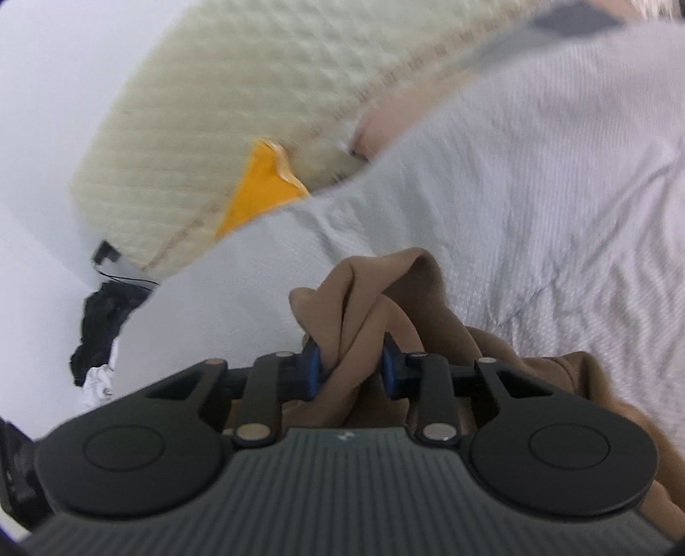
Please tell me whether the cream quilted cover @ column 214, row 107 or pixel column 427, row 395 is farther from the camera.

The cream quilted cover @ column 214, row 107

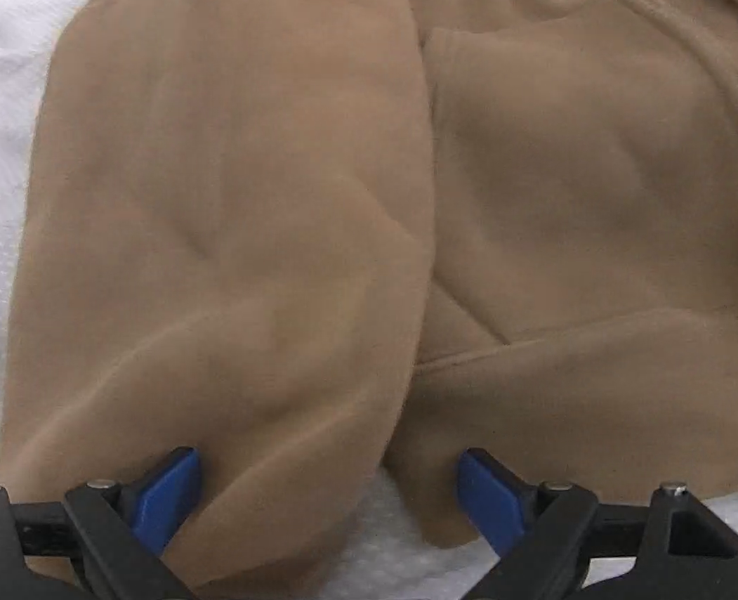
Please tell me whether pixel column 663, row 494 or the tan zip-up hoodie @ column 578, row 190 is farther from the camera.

The tan zip-up hoodie @ column 578, row 190

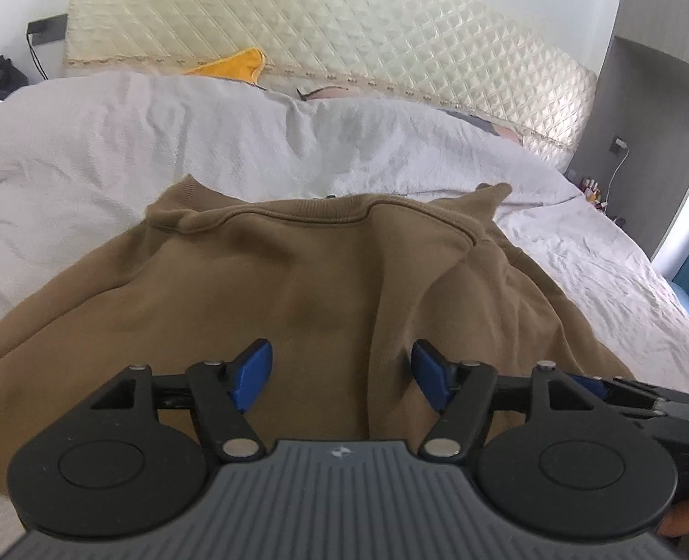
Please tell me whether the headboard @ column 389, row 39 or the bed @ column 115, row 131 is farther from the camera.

The headboard

